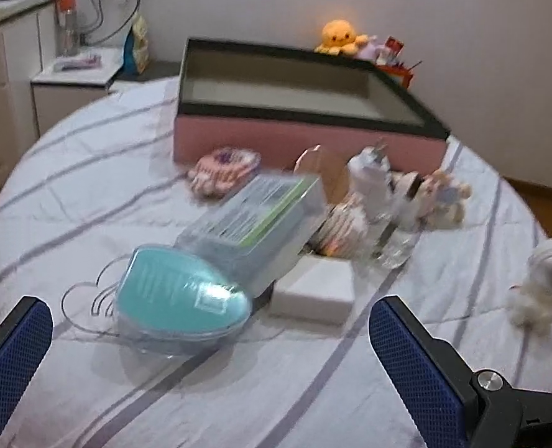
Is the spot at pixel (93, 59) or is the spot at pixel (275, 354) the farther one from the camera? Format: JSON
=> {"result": "spot at pixel (93, 59)"}
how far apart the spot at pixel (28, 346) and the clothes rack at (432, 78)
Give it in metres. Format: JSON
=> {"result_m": null}
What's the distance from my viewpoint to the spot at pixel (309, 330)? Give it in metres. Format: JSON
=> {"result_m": 0.225}
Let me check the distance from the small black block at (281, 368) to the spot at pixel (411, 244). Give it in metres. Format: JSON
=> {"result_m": null}
